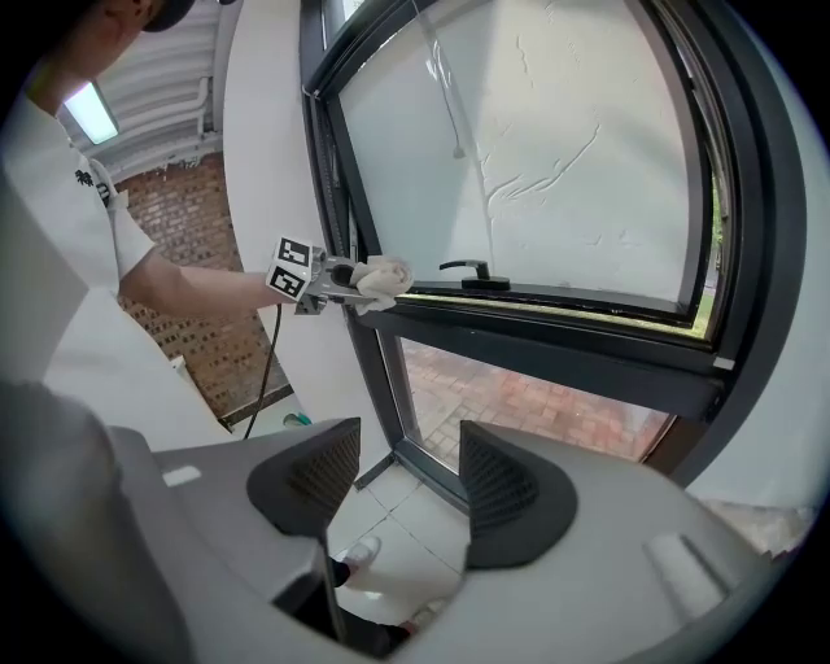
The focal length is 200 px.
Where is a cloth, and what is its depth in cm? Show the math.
Location: (384, 278)
Edge pixels: (356, 288), (411, 276)
Size in pixels = √((411 - 356)² + (288 - 276)²) = 56 px
Real size ≈ 9.7 cm
Depth = focal length · real size / size in pixels = 200 · 9.7 / 56 = 34.6 cm
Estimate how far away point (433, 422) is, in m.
1.28
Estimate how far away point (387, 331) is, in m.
0.53
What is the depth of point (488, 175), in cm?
30.6
